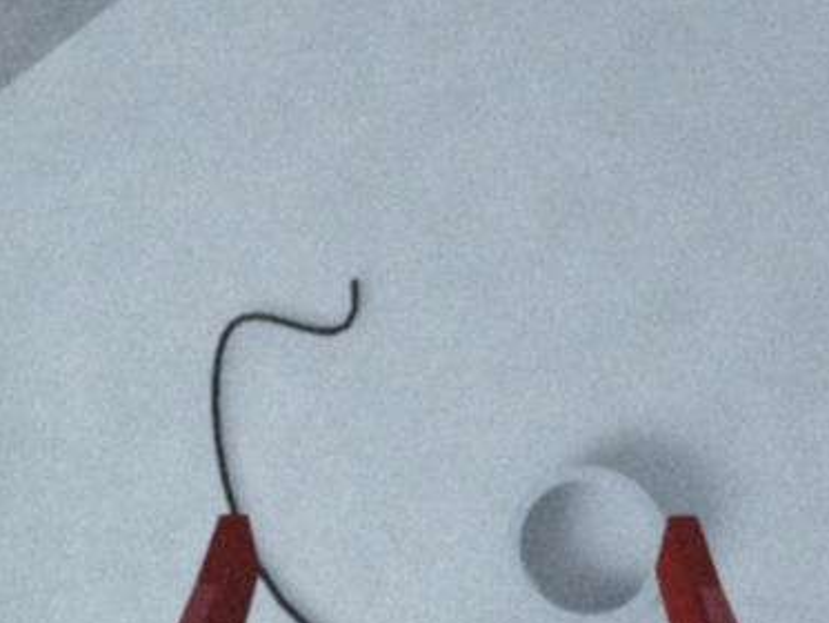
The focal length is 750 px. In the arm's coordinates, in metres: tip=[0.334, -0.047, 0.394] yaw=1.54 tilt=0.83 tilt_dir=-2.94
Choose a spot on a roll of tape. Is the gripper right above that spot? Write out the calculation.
Roll of tape: pixel (523, 561)
Spot straight below the gripper: (583, 528)
Offset right in the image: about -0.033 m
Offset up in the image: about -0.019 m
Image right, in the arm's axes = (cos(yaw), sin(yaw)) = (cos(1.54), sin(1.54)) = (0.031, 1.000)
Image up, in the arm's axes = (-sin(yaw), cos(yaw)) = (-1.000, 0.031)
Move = offset right * image right + offset up * image up = -0.033 * (0.031, 1.000) + (-0.019) * (-1.000, 0.031) = (0.018, -0.034) m
Target = tip + move = (0.334, -0.047) + (0.018, -0.034) = (0.352, -0.081) m
Distance to move = sqrt(0.018^2 + (-0.034)^2) = 0.038 m
Lined up (within 0.02 m)? 0.038 >= 0.02, so no
